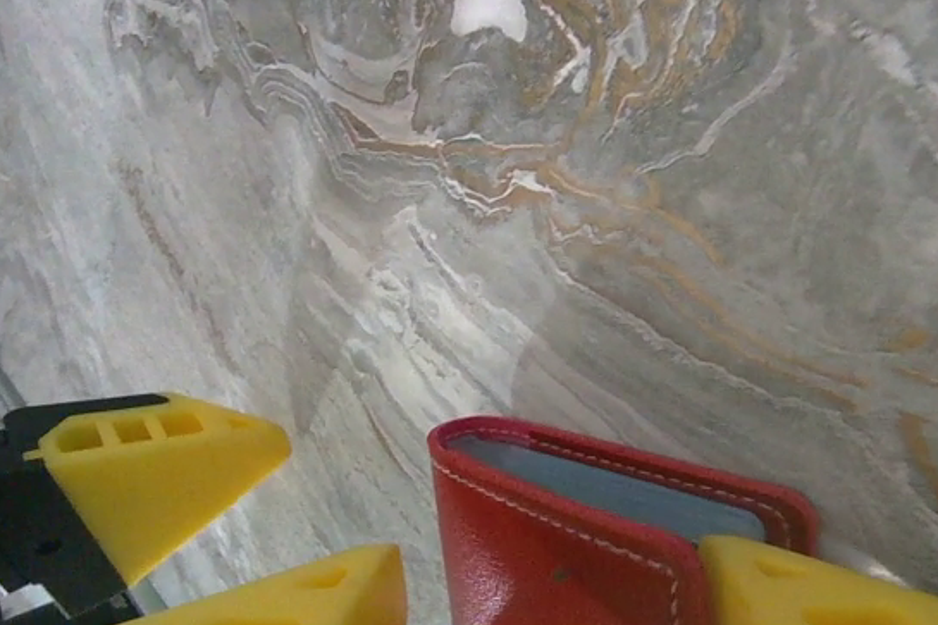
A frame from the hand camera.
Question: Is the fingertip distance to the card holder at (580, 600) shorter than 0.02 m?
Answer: yes

